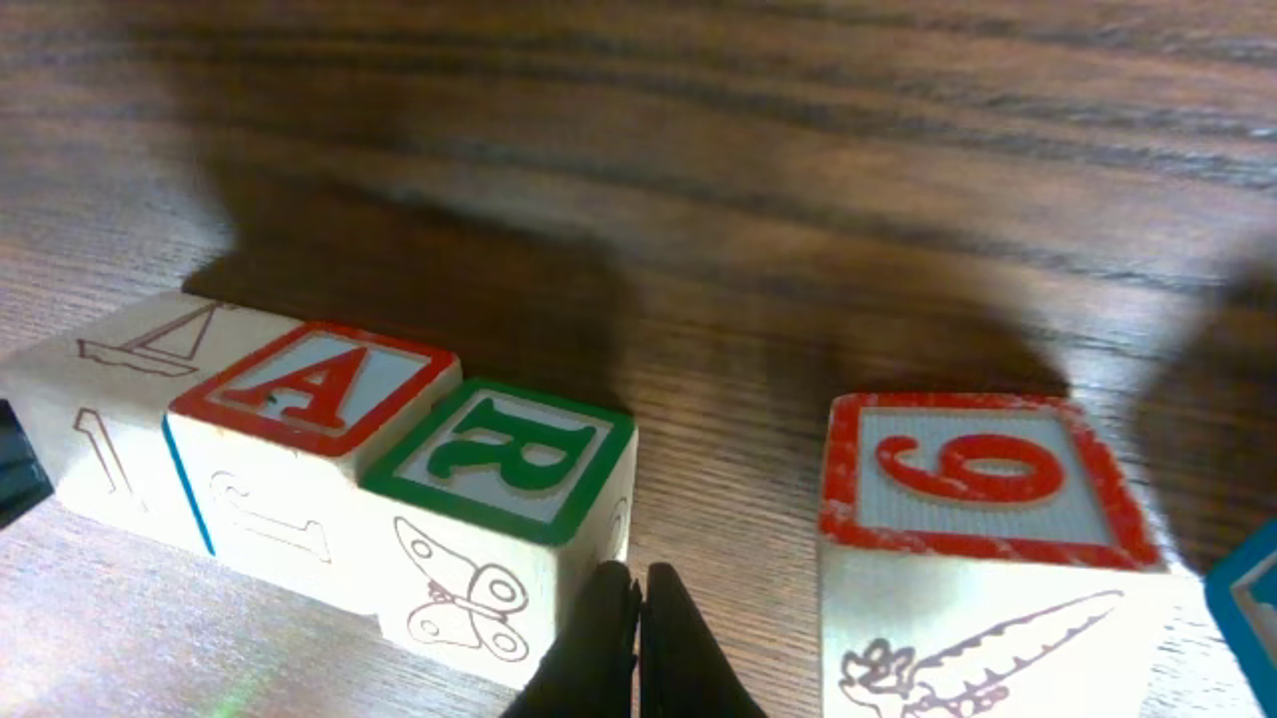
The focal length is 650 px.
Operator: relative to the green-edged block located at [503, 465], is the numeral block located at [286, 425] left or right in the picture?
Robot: left
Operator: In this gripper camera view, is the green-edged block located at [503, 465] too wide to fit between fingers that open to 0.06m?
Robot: no
